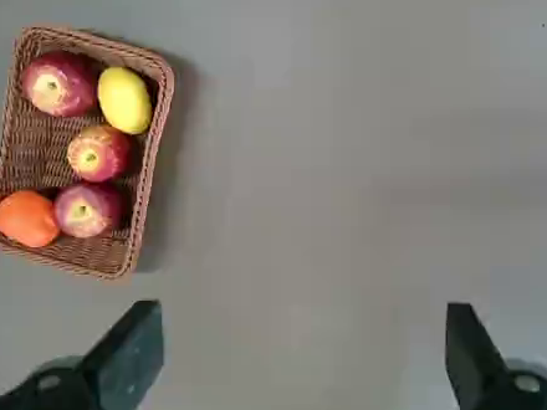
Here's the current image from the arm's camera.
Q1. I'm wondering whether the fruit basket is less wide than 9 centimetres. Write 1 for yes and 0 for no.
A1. 0

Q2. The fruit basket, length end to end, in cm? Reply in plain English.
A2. Probably 28.9 centimetres.

